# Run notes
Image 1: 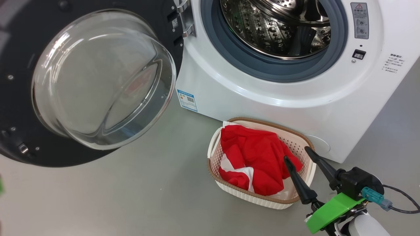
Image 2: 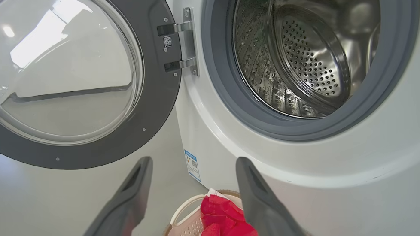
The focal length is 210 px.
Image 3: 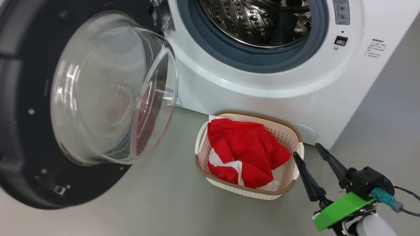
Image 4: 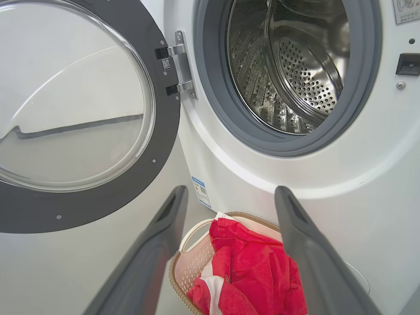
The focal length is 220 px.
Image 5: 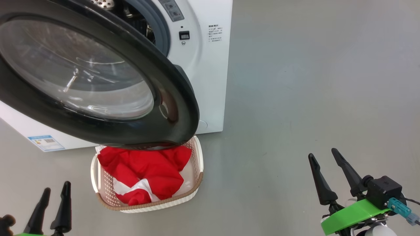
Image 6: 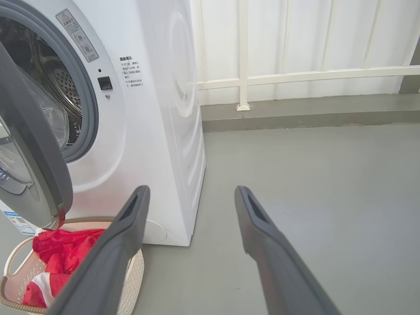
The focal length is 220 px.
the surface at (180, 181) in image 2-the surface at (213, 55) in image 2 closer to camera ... The surface at (213, 55) in image 2
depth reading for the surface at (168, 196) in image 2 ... 638mm
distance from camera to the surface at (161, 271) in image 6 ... 509mm
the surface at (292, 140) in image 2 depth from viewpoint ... 361mm
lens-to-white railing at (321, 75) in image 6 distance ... 1047mm
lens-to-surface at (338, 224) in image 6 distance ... 599mm
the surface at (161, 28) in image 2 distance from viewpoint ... 410mm
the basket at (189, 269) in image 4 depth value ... 445mm
